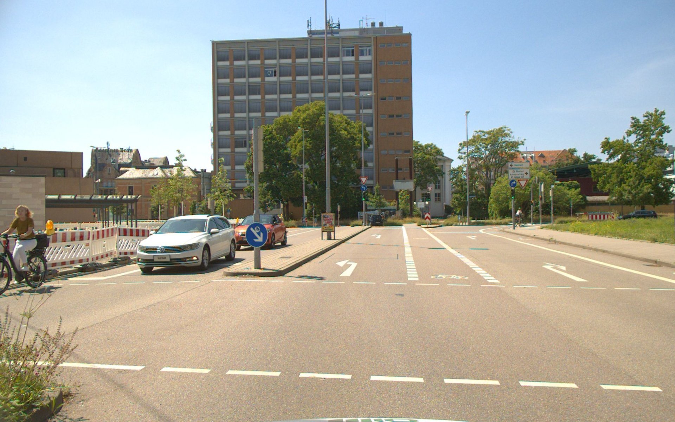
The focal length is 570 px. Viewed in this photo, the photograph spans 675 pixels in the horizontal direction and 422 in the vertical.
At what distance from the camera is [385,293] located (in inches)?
430

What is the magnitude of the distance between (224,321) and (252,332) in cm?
94

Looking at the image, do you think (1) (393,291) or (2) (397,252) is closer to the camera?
(1) (393,291)

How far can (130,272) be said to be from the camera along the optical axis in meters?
15.8

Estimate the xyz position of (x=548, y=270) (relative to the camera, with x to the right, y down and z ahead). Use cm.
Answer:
(557, 162, 1535)

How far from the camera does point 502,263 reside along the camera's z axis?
56.3ft

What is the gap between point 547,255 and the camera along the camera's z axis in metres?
20.5

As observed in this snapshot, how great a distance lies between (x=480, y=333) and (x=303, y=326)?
7.69 feet

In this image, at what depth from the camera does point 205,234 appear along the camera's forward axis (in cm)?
1595

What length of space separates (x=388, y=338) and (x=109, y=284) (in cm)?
848

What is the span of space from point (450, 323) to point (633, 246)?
1816cm

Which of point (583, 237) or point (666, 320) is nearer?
point (666, 320)

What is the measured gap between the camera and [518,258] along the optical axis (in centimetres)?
1911

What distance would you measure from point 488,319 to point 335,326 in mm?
2271

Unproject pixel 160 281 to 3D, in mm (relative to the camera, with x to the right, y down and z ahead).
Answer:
(-4215, 1628, 13101)

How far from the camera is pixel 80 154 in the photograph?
55.4 m

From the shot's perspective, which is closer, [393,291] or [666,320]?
[666,320]

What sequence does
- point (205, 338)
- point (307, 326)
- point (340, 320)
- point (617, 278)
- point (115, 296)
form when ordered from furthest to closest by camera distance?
point (617, 278)
point (115, 296)
point (340, 320)
point (307, 326)
point (205, 338)

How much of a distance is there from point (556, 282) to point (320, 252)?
928 centimetres

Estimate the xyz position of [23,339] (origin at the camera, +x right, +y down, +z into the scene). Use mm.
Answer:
(-2438, 956, 4328)

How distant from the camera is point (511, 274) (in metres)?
14.2

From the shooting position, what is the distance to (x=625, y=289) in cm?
1169

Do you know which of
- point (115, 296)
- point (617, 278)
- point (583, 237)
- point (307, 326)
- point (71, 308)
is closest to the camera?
point (307, 326)
